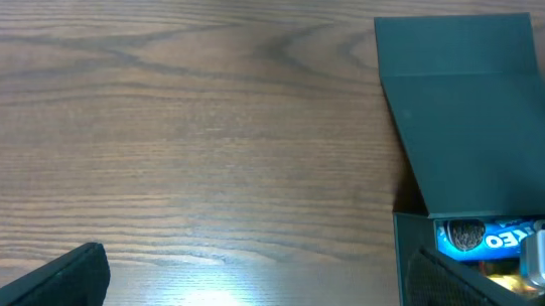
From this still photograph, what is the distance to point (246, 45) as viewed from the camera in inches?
15.85

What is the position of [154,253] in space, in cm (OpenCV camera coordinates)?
(-13.6, 11.5, 37.0)

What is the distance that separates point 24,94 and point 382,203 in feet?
1.479

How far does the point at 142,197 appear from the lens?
37.5 cm

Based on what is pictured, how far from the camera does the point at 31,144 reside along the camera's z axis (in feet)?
1.225

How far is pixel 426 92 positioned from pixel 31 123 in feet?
1.557

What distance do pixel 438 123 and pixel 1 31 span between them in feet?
1.761

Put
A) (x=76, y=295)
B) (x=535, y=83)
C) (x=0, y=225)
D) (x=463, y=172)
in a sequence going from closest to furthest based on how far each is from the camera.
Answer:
(x=76, y=295), (x=463, y=172), (x=0, y=225), (x=535, y=83)

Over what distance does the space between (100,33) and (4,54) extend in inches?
4.76

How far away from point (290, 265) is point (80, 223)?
24.8 cm

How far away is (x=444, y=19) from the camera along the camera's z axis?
1.381 ft

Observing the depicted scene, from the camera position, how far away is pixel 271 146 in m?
0.391

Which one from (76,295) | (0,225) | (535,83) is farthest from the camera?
(535,83)

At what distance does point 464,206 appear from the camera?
1.026 feet

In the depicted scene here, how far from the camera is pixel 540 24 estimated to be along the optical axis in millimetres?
429

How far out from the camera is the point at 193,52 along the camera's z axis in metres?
0.398

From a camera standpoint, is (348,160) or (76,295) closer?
(76,295)

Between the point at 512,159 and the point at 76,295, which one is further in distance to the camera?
the point at 512,159

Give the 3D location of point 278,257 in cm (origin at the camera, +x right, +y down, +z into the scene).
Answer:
(0.6, 11.9, 37.8)

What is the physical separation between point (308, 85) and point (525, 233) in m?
0.277

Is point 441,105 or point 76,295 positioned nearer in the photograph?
point 76,295

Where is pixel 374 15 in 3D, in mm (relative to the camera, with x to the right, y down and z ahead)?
(129, -175, 417)

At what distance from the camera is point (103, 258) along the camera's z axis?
0.305ft
